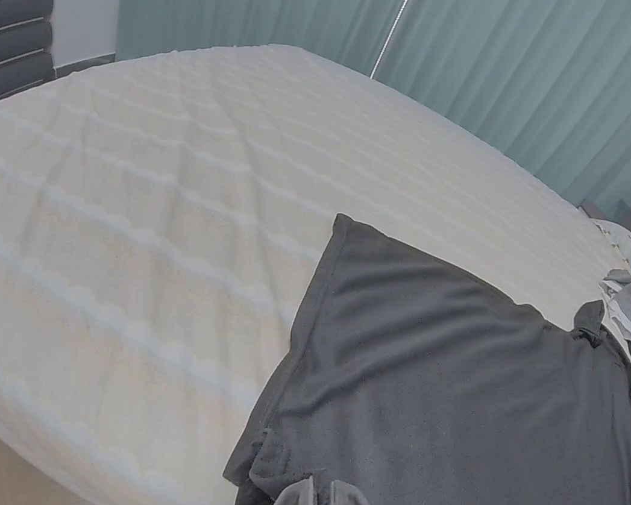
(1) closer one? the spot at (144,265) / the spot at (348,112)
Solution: the spot at (144,265)
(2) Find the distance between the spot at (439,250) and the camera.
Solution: roughly 40 centimeters
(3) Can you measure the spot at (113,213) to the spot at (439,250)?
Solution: roughly 37 centimeters
